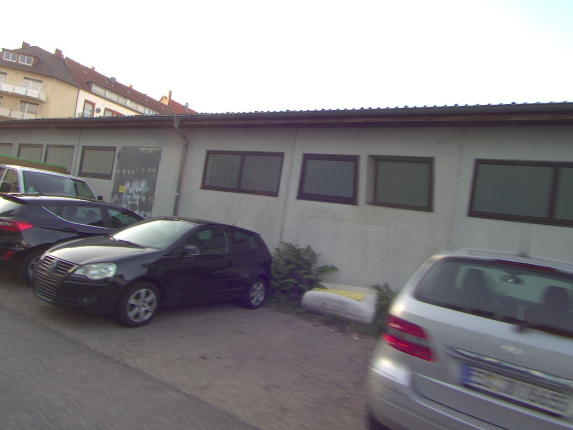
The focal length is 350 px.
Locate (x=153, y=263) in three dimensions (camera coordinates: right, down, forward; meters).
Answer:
(-1.75, 0.62, 4.71)

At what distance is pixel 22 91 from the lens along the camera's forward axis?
44.2 metres

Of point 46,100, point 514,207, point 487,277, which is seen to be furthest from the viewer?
point 46,100

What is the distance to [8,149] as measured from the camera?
15519 millimetres

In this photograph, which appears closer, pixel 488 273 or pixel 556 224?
pixel 488 273

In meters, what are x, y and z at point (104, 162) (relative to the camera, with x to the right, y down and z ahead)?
(-5.95, -1.65, 11.89)

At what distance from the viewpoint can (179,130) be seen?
9803 mm

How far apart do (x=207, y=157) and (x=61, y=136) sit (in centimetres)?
729

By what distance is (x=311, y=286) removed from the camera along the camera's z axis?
24.7 ft

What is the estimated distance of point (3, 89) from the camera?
4383cm

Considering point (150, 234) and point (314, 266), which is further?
point (314, 266)

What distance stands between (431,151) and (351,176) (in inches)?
64.4

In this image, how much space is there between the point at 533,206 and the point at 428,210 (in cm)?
168

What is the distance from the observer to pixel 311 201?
25.9 feet

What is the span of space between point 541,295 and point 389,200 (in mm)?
5090

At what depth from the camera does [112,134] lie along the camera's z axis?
11.8 m

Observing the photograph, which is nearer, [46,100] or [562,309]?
[562,309]

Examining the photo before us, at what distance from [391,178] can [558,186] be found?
9.02 feet

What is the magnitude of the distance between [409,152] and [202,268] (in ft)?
14.6

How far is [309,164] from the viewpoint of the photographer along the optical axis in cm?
799

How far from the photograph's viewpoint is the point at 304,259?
7844 millimetres

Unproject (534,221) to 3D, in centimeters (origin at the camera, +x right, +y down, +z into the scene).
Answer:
(417, 10, 577)

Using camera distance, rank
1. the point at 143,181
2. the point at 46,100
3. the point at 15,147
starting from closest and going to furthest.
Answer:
the point at 143,181 → the point at 15,147 → the point at 46,100
